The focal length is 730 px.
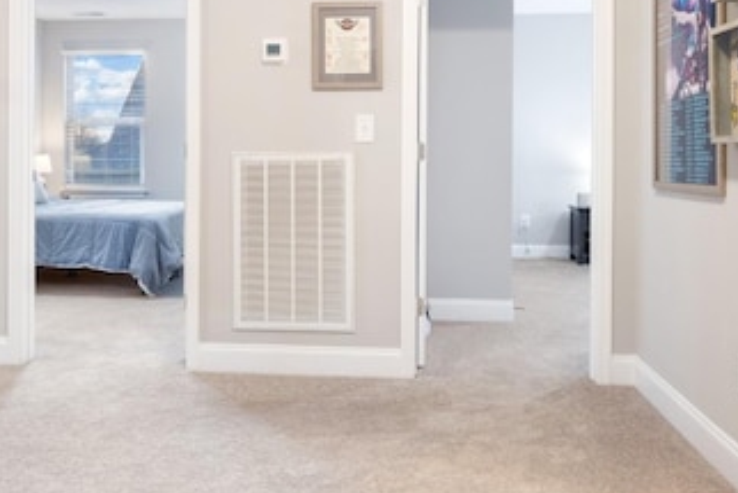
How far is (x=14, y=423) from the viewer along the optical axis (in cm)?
265

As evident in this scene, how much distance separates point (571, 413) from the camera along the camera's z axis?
2.85 meters

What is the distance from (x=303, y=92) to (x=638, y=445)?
1.87m

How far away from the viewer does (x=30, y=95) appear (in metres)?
3.26

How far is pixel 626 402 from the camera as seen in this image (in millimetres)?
2988

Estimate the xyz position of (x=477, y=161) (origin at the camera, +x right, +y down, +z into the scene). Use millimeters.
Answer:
(645, -516, 4357)

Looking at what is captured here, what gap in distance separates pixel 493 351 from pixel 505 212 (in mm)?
1007

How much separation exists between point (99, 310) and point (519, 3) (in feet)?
15.4

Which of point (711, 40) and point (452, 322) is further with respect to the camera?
point (452, 322)

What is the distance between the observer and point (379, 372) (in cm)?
325

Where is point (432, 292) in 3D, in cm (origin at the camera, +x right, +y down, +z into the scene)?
(37, 26, 447)

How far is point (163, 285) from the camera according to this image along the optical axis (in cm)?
512

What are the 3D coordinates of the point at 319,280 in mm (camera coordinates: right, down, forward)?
(-220, 141, 3242)

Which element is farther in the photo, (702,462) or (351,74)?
(351,74)

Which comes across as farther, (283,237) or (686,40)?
(283,237)

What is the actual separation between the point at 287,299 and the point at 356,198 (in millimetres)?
538

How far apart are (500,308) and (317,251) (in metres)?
1.61

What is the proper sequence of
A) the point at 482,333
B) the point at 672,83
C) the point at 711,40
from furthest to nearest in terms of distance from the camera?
the point at 482,333
the point at 672,83
the point at 711,40

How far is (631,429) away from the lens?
2.69 m

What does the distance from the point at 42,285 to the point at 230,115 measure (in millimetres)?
2778

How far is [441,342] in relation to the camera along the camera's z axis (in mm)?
3885

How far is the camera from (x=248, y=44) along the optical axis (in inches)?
124

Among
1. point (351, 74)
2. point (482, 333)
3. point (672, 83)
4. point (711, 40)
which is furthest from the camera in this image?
point (482, 333)
